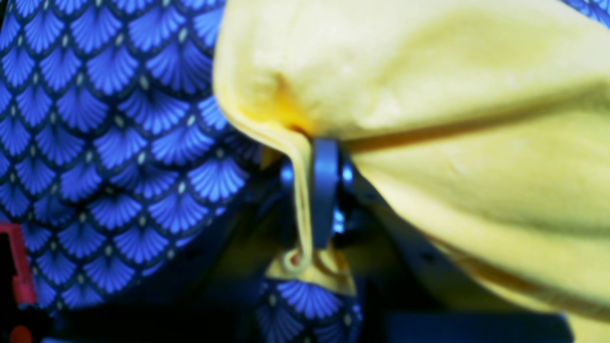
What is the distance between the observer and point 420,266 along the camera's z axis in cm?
6.1

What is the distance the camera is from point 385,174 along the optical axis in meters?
0.115

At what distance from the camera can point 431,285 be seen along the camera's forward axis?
0.056 m
